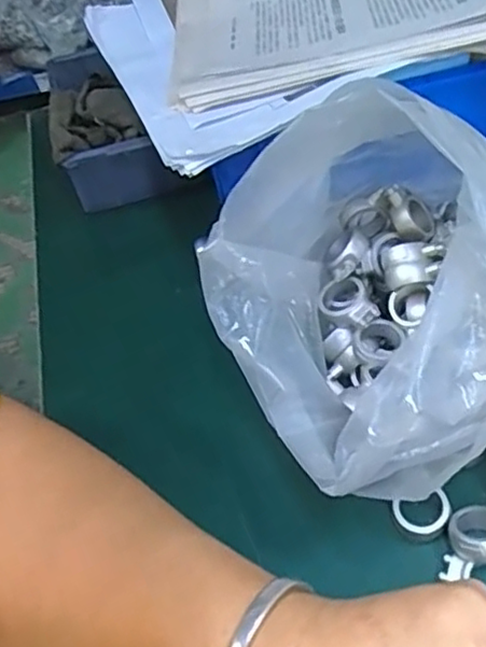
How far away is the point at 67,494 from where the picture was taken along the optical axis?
0.29m

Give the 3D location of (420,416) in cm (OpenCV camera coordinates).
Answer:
(7.4, 3.8, 28.0)

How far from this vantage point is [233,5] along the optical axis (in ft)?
1.48

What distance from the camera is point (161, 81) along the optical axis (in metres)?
0.43

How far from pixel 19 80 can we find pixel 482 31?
219.0 cm

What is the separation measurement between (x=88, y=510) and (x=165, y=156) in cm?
18.6

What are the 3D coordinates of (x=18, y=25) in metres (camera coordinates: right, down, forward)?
(-0.758, -1.017, 2.269)

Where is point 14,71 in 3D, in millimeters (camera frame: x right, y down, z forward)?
(-759, -846, 2249)

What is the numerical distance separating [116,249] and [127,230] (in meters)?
0.02

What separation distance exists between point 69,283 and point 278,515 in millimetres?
216

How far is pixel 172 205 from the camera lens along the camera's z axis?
49.5cm

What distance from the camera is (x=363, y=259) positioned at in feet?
1.13

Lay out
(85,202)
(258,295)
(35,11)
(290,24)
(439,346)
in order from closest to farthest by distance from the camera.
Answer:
(439,346)
(258,295)
(290,24)
(85,202)
(35,11)

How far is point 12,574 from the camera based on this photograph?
273 millimetres

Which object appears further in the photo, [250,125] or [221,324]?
[250,125]

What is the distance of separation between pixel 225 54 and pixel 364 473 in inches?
10.59

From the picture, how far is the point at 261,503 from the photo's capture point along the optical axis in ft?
1.14

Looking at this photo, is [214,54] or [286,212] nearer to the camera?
[286,212]

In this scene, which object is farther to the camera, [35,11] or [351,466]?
[35,11]

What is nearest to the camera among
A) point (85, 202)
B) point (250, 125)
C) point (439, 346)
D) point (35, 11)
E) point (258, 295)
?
point (439, 346)

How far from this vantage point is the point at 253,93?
1.268 feet

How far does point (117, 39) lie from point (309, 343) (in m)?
0.29

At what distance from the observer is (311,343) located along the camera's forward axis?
0.34 metres
